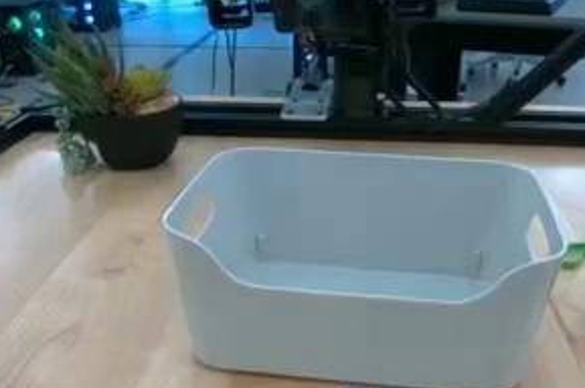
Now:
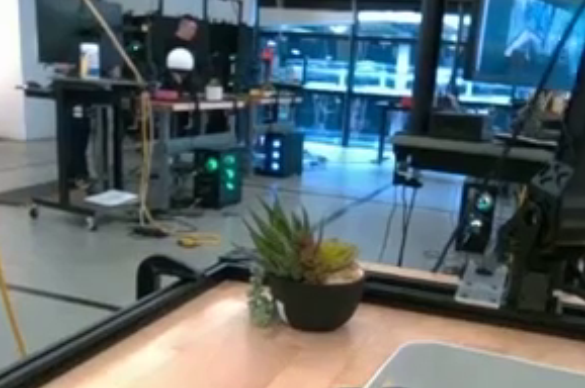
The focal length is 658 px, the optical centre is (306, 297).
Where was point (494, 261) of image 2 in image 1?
[320, 75]
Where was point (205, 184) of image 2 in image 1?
[13, 48]
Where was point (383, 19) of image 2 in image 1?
out of view
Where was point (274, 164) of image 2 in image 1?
[88, 17]
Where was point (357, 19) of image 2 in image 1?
out of view
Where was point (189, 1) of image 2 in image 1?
out of view
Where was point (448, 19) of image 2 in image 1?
out of view
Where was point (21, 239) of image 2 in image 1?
out of view
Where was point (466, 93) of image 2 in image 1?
out of view
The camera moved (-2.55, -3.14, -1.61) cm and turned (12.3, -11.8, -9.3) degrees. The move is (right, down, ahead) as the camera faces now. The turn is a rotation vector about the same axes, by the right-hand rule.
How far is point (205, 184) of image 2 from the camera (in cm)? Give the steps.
Match in image 1: (13, 48)
Lens distortion: small
Corrected for the turn = (13, 48) rotated by (-12.3, 11.8, 9.3) degrees = (203, 181)
Disparity in y = 181 - 184 = -3 px, too small to triangulate
Estimated depth ~ 447.0 cm
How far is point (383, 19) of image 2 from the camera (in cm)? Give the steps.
Match in image 1: out of view, so can't triangulate
Estimated depth ~ 444.3 cm
